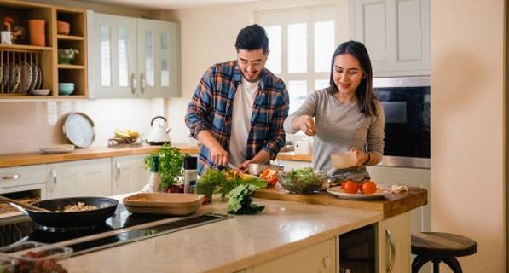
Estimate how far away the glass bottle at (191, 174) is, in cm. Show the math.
Edges: (190, 155), (190, 193)
True span: about 16.1 cm
Span in the image = 193 - 155 = 38 px
Focal length: about 650 px
Depth = focal length * true span / span in the image = 650 * 16.1 / 38 = 275.4 cm
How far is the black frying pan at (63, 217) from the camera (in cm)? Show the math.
Edges: (24, 210), (116, 210)
True span: about 30.7 cm
Span in the image = 116 - 24 = 92 px
Depth = focal length * true span / span in the image = 650 * 30.7 / 92 = 216.9 cm
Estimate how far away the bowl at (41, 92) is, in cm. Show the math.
Edges: (30, 92), (51, 92)
True span: about 16.3 cm
Span in the image = 51 - 30 = 21 px
Depth = focal length * true span / span in the image = 650 * 16.3 / 21 = 504.5 cm
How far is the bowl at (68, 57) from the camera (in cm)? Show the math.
Edges: (57, 53), (79, 53)
True span: about 17.8 cm
Span in the image = 79 - 57 = 22 px
Depth = focal length * true span / span in the image = 650 * 17.8 / 22 = 525.9 cm
